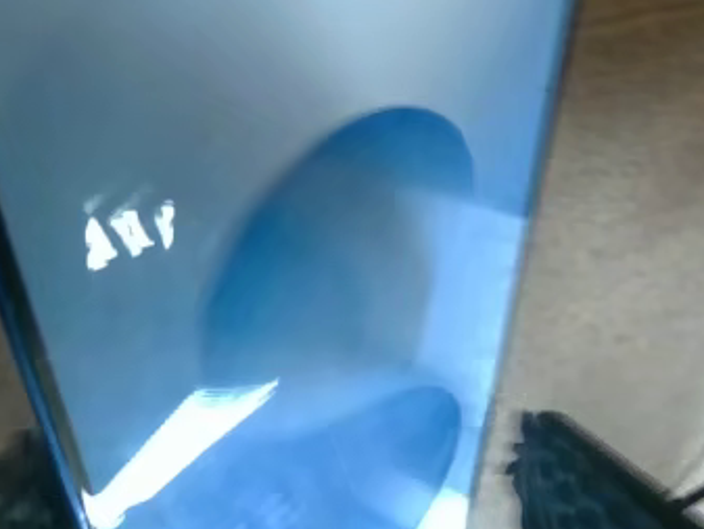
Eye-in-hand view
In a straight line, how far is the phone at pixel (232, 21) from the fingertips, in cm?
approximately 6.0 centimetres

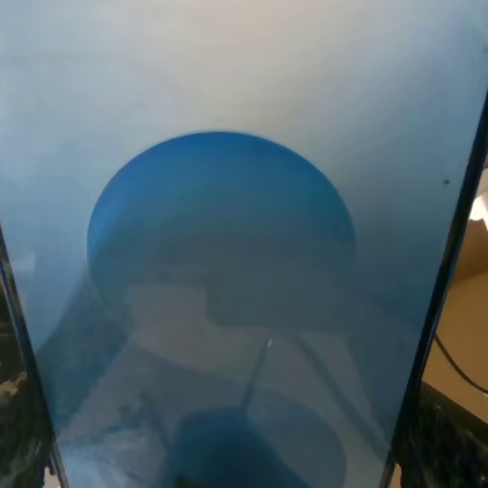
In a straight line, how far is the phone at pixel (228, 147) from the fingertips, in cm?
approximately 5.6 centimetres

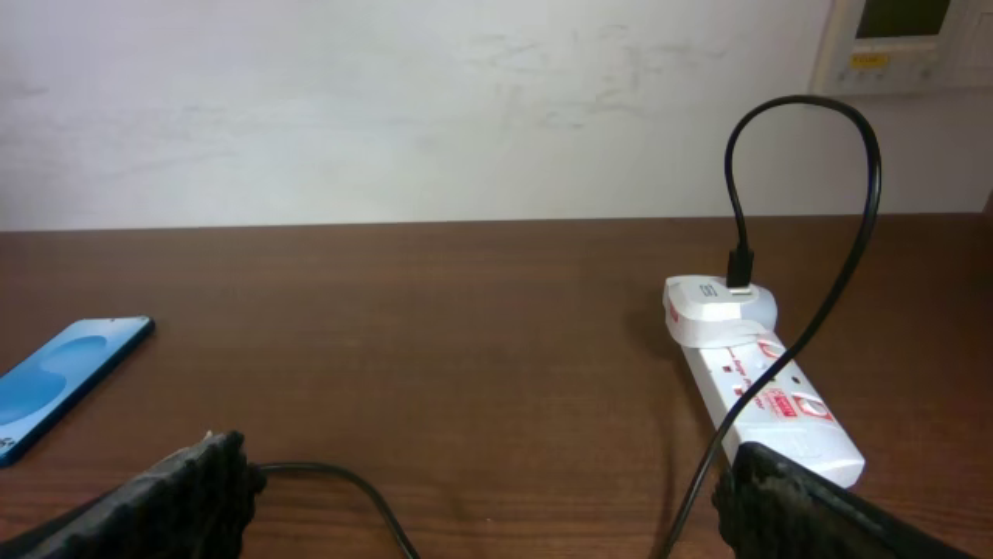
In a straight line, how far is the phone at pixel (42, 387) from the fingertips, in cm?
approximately 43.1 centimetres

